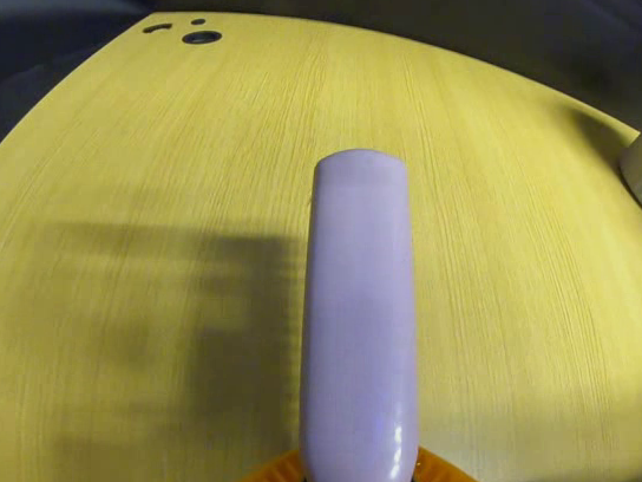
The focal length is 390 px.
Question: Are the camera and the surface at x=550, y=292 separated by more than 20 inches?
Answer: no

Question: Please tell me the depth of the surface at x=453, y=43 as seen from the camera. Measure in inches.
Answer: 21.1

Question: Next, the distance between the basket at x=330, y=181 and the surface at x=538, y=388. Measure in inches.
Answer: not in view

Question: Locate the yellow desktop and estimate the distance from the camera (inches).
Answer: x=131, y=235, 9.9 inches

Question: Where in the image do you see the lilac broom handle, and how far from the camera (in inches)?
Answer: x=359, y=317, 4.5 inches

